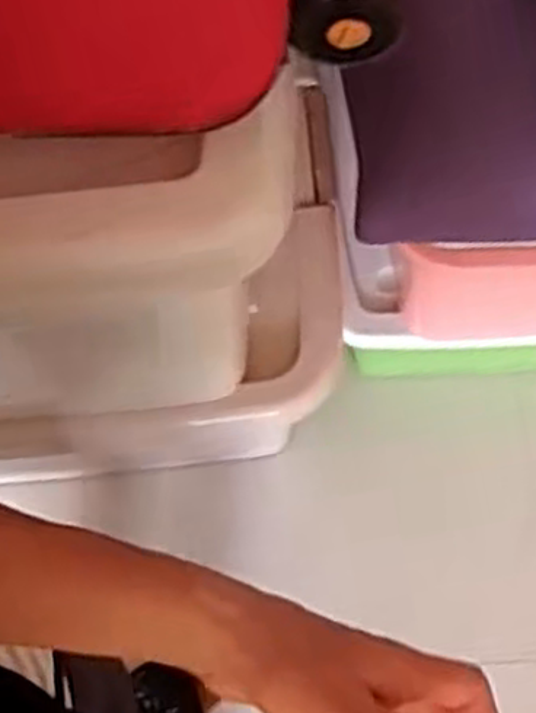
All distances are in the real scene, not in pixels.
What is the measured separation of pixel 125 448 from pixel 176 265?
1.536ft

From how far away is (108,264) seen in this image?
20.92 inches

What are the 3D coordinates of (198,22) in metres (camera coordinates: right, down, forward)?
(-0.028, -0.139, 0.444)

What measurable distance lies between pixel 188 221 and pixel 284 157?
0.062m

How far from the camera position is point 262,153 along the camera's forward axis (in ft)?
1.758

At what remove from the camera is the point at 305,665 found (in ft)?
1.351

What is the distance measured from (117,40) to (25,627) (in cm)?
24.8

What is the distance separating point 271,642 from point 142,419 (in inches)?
21.46

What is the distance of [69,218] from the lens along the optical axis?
1.742ft

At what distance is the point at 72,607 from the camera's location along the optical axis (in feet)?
1.368

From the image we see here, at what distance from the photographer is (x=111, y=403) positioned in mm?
924

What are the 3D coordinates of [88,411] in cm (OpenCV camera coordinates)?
(-15.9, 5.1, 92.8)

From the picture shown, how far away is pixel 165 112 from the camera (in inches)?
19.42

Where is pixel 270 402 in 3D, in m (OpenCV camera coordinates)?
(0.003, 0.043, 0.936)

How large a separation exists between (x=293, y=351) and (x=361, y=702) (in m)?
0.564

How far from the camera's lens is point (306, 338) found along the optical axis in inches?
37.38

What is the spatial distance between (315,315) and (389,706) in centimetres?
57.0

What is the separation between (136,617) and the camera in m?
0.420
